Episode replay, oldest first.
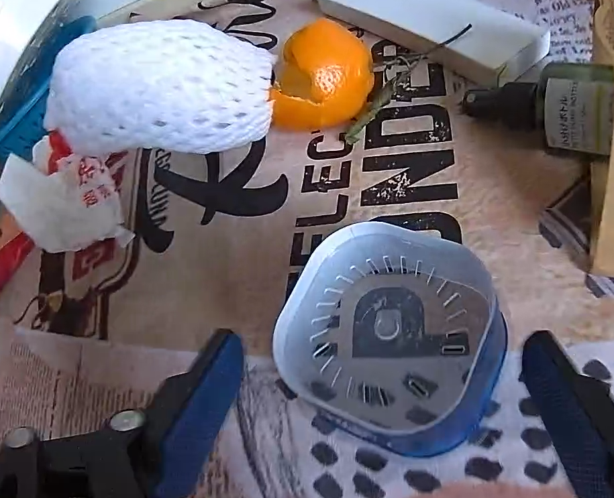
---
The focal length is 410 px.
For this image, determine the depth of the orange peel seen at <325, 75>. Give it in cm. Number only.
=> 16.5
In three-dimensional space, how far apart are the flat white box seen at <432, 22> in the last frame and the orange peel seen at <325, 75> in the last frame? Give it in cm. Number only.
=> 7.8
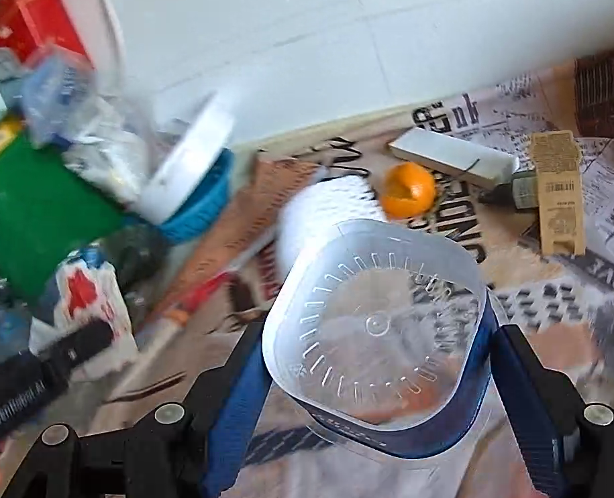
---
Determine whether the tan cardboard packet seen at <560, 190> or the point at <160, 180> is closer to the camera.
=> tan cardboard packet seen at <560, 190>
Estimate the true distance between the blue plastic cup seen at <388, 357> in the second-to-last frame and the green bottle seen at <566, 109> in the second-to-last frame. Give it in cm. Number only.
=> 11.2
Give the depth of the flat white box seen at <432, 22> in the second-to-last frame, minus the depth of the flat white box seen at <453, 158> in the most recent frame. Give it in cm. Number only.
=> -23.3
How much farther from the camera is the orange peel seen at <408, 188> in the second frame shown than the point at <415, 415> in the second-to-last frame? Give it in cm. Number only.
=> 26.7
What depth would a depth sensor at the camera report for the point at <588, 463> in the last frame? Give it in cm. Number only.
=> 5.5
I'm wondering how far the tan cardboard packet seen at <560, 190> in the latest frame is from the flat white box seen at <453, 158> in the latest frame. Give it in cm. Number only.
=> 15.1
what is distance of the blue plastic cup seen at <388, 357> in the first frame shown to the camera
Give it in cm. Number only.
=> 12.8
